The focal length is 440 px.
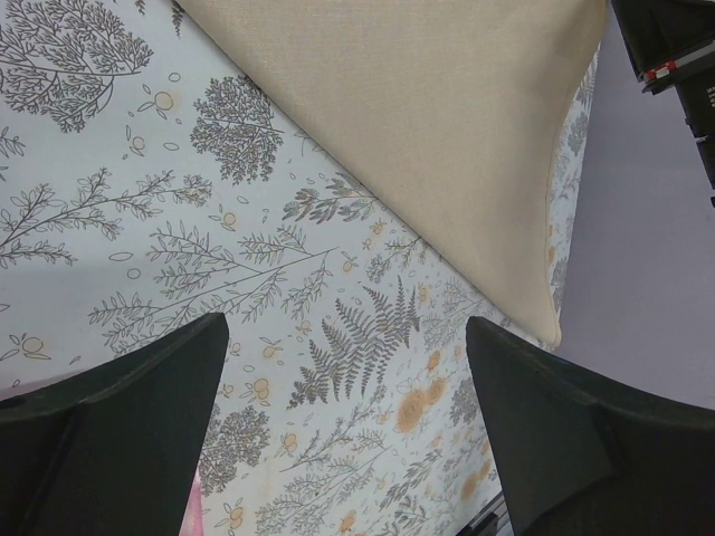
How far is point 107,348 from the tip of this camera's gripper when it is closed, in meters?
0.149

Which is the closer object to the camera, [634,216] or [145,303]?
[145,303]

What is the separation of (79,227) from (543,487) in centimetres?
21.7

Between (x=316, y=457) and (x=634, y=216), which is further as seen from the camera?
(x=634, y=216)

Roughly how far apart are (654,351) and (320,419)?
0.552 m

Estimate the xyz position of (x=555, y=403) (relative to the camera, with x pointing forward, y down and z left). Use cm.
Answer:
(8.5, 2.6, -4.1)

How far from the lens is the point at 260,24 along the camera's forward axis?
0.818 feet

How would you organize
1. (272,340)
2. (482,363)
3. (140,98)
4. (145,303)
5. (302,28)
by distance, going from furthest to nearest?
(272,340) > (302,28) > (145,303) > (140,98) > (482,363)

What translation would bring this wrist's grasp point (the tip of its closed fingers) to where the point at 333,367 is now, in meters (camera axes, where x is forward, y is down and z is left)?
(0.201, 0.058, 0.011)

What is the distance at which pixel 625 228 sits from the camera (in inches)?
25.23

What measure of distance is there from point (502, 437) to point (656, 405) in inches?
1.88

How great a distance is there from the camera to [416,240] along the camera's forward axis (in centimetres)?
39.2

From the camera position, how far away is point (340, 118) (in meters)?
0.300

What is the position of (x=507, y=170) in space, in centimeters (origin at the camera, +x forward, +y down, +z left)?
(48.0, -11.2, -17.5)

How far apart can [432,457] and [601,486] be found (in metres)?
0.459

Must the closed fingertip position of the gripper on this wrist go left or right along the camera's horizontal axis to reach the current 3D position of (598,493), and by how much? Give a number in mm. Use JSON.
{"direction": "right", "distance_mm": 42}

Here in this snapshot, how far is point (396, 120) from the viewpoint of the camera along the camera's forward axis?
0.343 m

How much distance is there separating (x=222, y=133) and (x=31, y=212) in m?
0.103

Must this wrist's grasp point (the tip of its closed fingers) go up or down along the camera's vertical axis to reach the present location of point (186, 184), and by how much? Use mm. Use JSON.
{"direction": "up", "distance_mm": 66}

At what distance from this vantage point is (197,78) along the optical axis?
0.232m

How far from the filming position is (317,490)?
1.201 ft

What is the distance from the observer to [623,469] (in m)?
0.064

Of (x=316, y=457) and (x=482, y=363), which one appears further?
(x=316, y=457)

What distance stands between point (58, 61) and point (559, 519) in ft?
0.799

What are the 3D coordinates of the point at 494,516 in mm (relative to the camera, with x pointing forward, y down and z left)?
(646, 364, -217)

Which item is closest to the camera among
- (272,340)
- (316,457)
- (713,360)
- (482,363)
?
(482,363)

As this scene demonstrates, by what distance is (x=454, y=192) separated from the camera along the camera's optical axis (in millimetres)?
416
